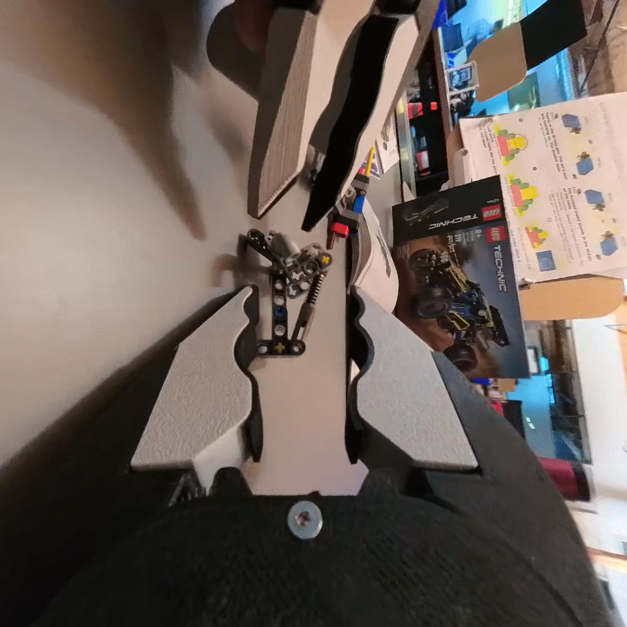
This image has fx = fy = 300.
Is the surface at x=226, y=15 set back farther from the camera than the surface at x=430, y=59?
A. No
B. Yes
A
Is the surface at x=291, y=225 set back farther from the camera than the surface at x=248, y=431?
A. No
B. Yes
B
Is the surface at x=281, y=460 set back farther from the camera than the surface at x=363, y=354?
A. No
B. Yes
B
What is the direct line distance between the surface at x=430, y=59 and the surface at x=363, y=354?
A. 143.4 inches
B. 96.4 inches
C. 64.8 inches
B
What's the distance from my viewpoint to the surface at x=229, y=401?
A. 2.9 inches
B. 1.7 inches
C. 5.0 inches
A
Give the 3D distance separating the surface at x=248, y=431 and the surface at x=291, y=225.
A. 4.1 inches
B. 13.3 inches
C. 6.1 inches
D. 9.0 inches
C
How far would I have to move to get from the surface at x=229, y=401 to the surface at x=226, y=15 in a straight line?
A. 5.6 inches
B. 3.5 inches
A
